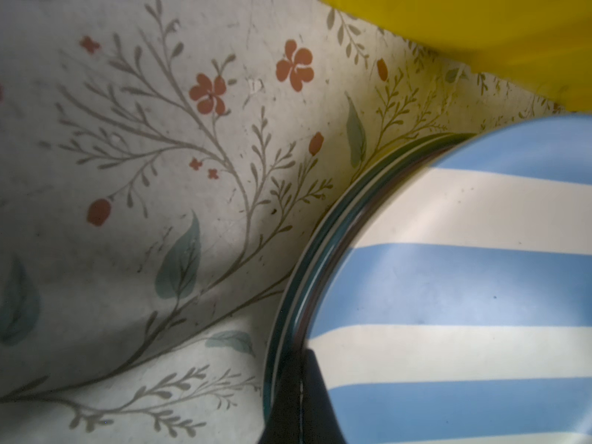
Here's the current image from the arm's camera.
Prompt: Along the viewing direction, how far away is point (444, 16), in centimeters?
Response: 9.7 centimeters or so.

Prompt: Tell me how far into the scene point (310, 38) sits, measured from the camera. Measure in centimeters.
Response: 9.9 centimeters or so.

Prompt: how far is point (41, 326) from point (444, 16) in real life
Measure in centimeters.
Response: That's roughly 17.5 centimeters.

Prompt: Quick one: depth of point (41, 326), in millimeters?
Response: I'd estimate 79 millimeters.

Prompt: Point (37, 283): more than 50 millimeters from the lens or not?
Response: Yes

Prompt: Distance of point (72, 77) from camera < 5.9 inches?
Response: Yes

